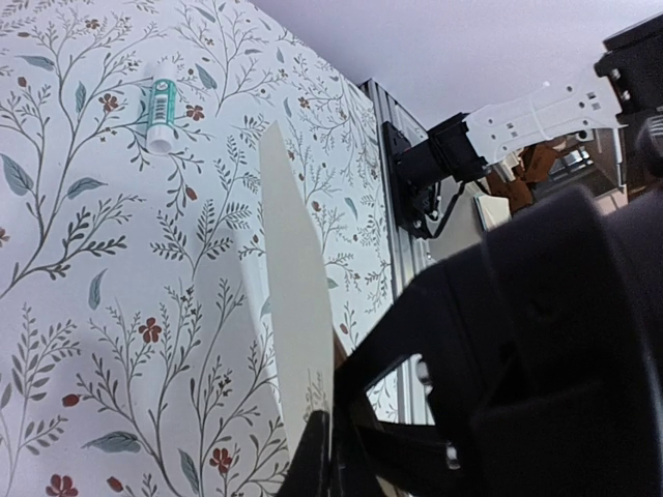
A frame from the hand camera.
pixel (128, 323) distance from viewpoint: 17.3 cm.
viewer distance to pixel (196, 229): 23.0 cm.
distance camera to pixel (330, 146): 39.9 cm.
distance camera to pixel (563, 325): 3.1 cm.
